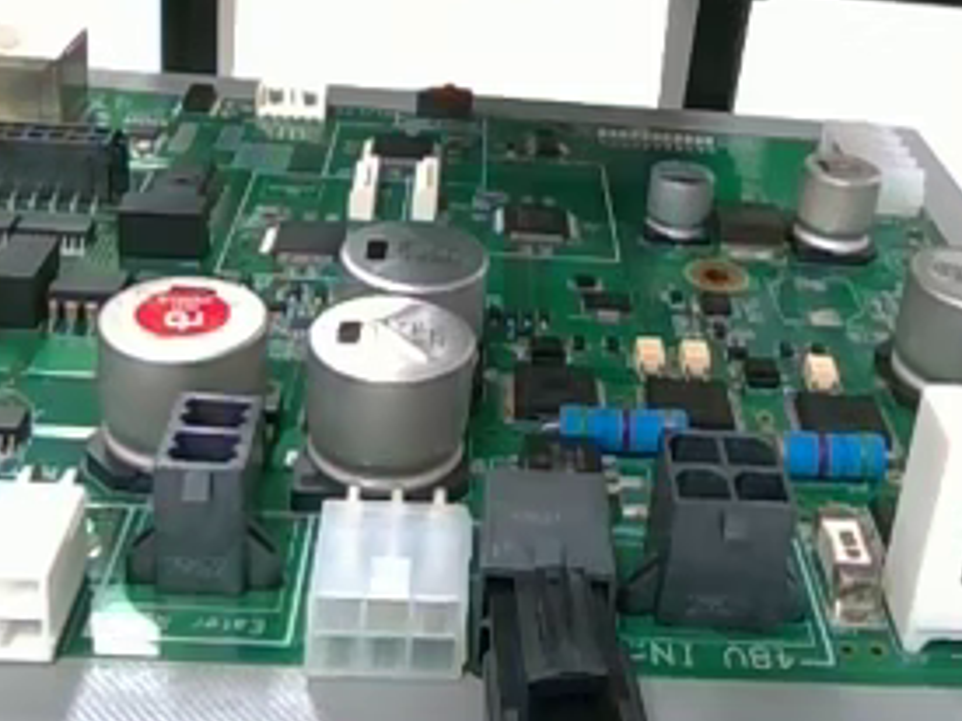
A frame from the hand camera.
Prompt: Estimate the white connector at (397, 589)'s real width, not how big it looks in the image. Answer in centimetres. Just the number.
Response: 1.5

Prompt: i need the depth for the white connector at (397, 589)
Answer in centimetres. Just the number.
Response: 12.7

